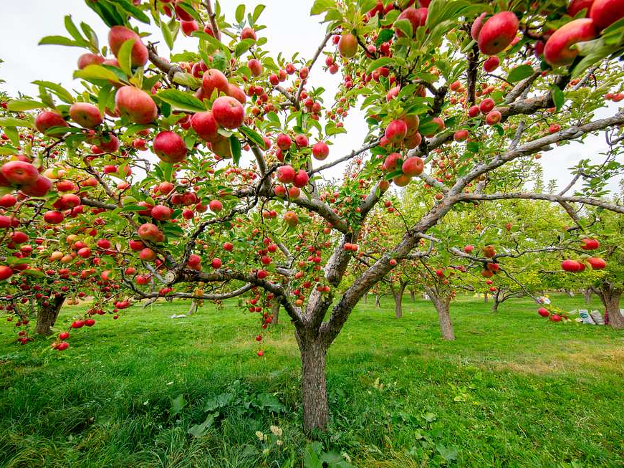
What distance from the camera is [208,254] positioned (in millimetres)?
3058

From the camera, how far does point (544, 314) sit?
261 centimetres

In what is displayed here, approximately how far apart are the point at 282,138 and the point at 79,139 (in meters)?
1.03

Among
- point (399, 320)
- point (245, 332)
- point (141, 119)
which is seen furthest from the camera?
point (399, 320)

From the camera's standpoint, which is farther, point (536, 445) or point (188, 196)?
point (536, 445)

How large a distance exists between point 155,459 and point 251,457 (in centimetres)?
132

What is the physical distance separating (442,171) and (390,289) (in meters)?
15.5

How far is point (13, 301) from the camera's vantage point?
3.76 m

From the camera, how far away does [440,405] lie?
5.31 m

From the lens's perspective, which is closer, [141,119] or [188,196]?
[141,119]

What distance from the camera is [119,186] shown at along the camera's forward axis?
2.17 m

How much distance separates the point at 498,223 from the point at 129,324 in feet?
58.0

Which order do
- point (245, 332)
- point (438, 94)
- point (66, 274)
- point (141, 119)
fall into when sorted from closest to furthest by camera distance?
point (141, 119)
point (438, 94)
point (66, 274)
point (245, 332)

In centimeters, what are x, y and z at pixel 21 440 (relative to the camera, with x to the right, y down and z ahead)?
(-398, 284, 359)

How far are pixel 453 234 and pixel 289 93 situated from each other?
2.82m

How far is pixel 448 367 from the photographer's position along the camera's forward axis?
7.46m

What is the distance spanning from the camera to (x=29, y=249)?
2681 mm

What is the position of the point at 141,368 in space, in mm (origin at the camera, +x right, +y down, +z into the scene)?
(-4594, 3644, 7036)

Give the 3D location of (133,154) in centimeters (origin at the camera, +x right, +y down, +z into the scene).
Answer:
(-146, -65, 214)

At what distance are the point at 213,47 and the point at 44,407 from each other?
657 centimetres

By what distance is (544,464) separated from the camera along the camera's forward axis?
3.69 m

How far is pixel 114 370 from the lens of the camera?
681 centimetres

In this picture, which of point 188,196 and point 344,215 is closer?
point 188,196
